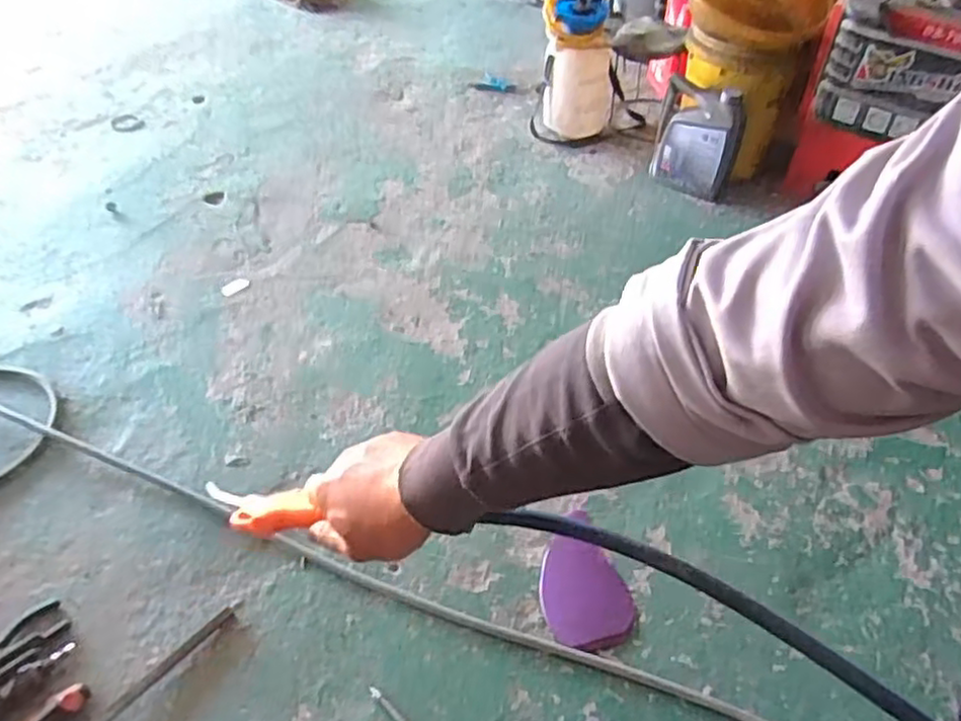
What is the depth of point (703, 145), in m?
1.743
